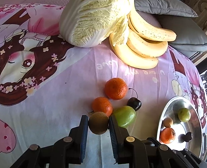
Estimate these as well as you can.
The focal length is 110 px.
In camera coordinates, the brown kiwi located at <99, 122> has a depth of twelve centimetres.
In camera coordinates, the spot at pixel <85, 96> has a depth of nineteen centimetres.
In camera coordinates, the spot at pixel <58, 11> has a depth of twenty-eight centimetres.
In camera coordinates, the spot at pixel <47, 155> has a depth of six centimetres.
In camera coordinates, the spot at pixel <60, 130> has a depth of fifteen centimetres.
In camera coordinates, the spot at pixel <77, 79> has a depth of twenty centimetres.
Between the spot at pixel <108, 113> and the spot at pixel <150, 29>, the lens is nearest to the spot at pixel <108, 113>.
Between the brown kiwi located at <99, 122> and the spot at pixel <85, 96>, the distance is eight centimetres.
